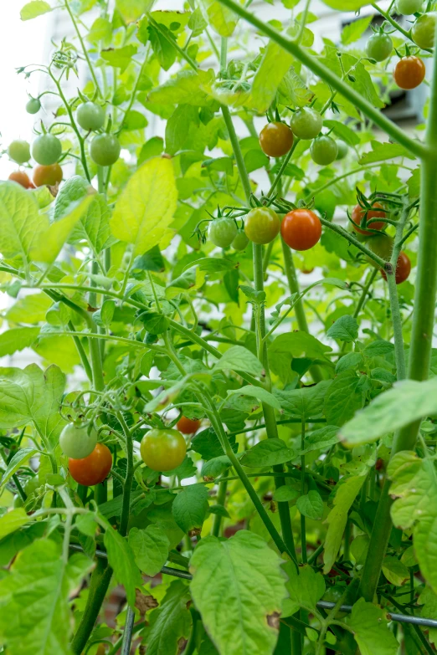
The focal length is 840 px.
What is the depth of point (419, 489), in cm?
42.7
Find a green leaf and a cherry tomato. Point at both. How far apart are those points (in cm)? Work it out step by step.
Green leaf: pixel (146, 206), depth ≈ 45.3 cm
Cherry tomato: pixel (162, 449), depth ≈ 50.0 cm
Gap in the image plane ≈ 13.8 cm
Depth gap = 50.0 - 45.3 = 4.7 cm
Straight-line distance = sqrt(gap in the image plane^2 + depth gap^2) = sqrt(13.8^2 + 4.7^2) = 14.6 cm
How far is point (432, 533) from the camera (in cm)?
41.7
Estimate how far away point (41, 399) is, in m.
0.558
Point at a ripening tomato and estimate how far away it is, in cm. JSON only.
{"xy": [91, 466], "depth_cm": 52.3}
